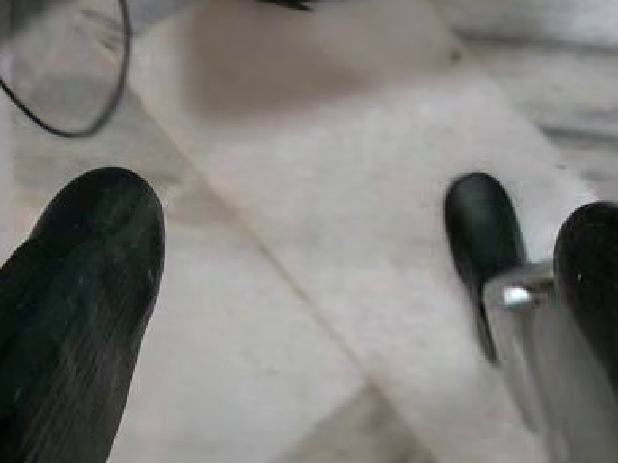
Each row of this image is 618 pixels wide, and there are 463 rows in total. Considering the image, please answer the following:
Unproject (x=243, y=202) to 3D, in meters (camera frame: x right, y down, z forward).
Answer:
(-0.066, -0.029, 0.660)

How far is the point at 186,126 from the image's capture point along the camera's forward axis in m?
0.658

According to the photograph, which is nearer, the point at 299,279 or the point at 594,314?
the point at 594,314

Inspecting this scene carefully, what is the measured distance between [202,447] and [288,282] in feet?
0.636

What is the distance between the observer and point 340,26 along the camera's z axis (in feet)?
2.069

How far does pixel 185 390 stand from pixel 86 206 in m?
0.623

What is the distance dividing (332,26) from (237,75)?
0.109 meters

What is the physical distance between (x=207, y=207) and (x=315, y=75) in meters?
0.174

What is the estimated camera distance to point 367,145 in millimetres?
641

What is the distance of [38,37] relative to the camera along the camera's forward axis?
0.664 m

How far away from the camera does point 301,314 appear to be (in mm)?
663

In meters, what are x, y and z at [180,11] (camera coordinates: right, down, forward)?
(-0.131, -0.224, 0.644)

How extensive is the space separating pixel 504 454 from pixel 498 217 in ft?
0.795

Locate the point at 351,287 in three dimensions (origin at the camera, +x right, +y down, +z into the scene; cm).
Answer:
(4.4, 5.6, 65.6)

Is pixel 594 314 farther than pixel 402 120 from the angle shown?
No

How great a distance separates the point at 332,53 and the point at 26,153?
1.117 feet

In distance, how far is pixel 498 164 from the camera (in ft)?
2.073

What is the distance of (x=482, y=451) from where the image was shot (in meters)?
0.661

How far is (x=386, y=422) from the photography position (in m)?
0.666

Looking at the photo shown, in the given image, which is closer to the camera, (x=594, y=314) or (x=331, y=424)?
(x=594, y=314)

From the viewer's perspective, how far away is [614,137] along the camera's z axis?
0.620m
